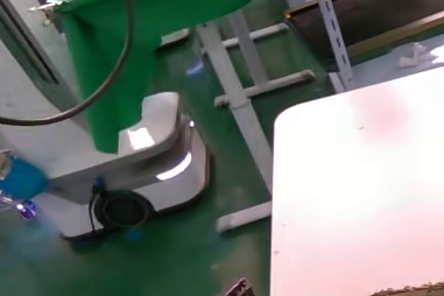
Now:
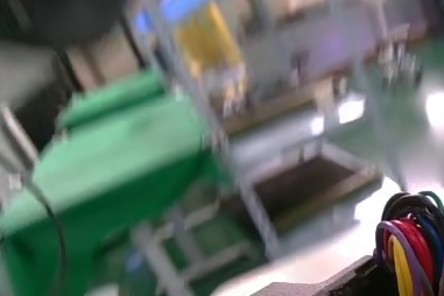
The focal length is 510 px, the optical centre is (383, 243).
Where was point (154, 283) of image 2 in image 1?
[215, 91]
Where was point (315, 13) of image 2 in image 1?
out of view
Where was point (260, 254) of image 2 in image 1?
[325, 80]
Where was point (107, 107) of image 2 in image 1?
out of view
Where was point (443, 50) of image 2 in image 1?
out of view
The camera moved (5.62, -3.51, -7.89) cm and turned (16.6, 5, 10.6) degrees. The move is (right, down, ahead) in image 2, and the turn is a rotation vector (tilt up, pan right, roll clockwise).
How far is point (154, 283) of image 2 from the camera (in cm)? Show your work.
Same point in image 1: (215, 91)
Lens distortion: small
Corrected for the turn = (215, 91) rotated by (-16.6, -5, -10.6) degrees = (159, 277)
Parallax in y = 277 - 283 = -6 px, too small to triangulate
Estimated depth ≈ 272.3 cm
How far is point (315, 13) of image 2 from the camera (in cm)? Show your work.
Same point in image 1: out of view, so can't triangulate
Estimated depth ≈ 525.0 cm
